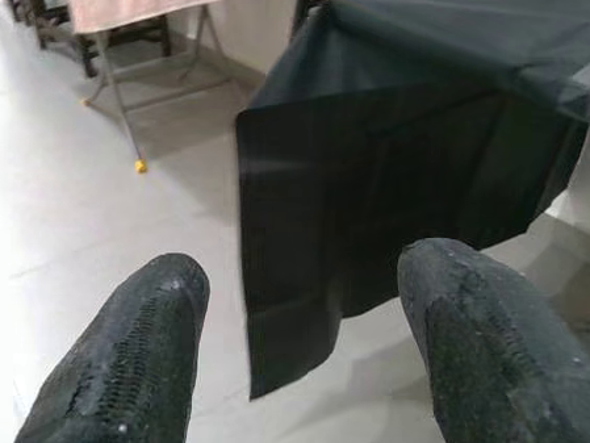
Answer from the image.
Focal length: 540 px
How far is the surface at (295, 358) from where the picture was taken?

around 30.2 inches

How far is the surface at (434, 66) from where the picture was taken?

around 16.2 inches

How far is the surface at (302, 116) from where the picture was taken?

around 19.5 inches

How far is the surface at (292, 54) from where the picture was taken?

around 18.3 inches

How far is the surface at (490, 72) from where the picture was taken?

around 14.2 inches

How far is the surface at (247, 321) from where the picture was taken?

around 26.0 inches

